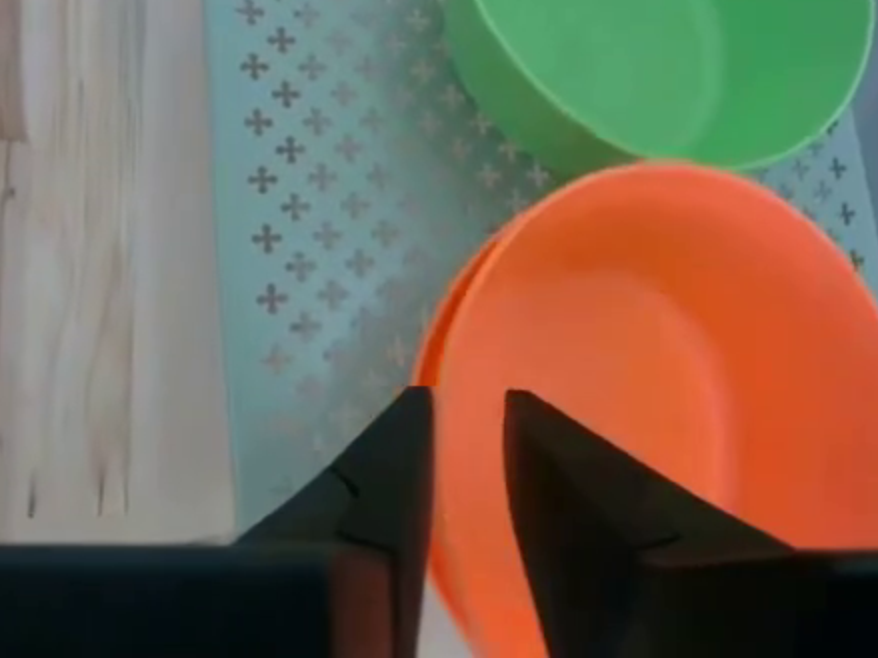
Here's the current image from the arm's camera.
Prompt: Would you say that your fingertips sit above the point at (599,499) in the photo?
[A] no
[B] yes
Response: B

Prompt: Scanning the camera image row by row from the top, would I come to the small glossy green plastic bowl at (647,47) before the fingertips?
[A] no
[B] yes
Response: B

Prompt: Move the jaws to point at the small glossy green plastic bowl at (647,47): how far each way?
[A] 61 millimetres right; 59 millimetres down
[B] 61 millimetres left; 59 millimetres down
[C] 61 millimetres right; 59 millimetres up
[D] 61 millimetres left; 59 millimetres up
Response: C

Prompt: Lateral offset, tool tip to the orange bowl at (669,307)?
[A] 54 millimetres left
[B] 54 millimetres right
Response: B

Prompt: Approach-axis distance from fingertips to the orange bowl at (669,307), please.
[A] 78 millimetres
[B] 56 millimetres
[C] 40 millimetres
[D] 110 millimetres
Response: B

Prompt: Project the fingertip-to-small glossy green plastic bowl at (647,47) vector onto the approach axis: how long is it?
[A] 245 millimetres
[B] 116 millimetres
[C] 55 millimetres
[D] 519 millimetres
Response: B

